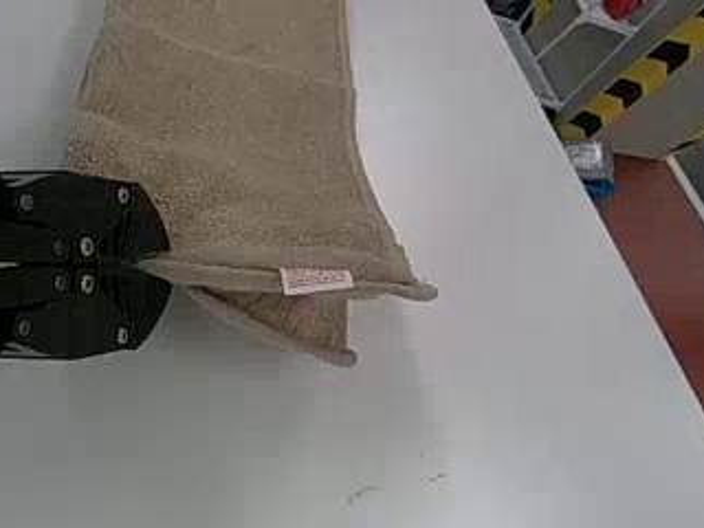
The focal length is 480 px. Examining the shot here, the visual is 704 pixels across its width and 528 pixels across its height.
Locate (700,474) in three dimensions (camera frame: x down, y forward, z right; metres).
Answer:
(0.154, 0.360, 0.255)

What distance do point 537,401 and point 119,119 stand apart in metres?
0.313

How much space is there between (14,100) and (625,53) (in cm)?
228.6

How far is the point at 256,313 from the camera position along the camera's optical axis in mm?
242

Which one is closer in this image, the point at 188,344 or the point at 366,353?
the point at 188,344

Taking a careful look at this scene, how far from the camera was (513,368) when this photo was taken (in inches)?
12.88

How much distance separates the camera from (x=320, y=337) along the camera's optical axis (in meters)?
0.258

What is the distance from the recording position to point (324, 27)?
1.295ft

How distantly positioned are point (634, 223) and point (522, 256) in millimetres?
2151

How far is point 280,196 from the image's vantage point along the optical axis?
286 millimetres

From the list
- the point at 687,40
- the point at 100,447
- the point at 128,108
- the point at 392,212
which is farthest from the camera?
the point at 687,40

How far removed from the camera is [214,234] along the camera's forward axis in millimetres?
249

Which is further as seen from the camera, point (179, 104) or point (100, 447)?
point (179, 104)

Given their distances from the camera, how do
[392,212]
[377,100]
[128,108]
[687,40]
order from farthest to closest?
[687,40] → [377,100] → [392,212] → [128,108]

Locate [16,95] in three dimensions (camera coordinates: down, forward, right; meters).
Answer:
(-0.093, 0.253, -0.186)

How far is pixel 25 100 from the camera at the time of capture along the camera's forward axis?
25.4 cm

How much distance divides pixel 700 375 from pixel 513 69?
1.912 meters

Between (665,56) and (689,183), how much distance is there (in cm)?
108.6

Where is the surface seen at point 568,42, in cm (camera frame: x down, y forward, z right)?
(-99.6, 217.7, 97.2)

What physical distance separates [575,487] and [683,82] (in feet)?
7.424

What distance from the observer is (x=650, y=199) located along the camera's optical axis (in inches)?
93.91

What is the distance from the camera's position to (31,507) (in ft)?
0.586

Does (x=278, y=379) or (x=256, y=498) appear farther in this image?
(x=278, y=379)
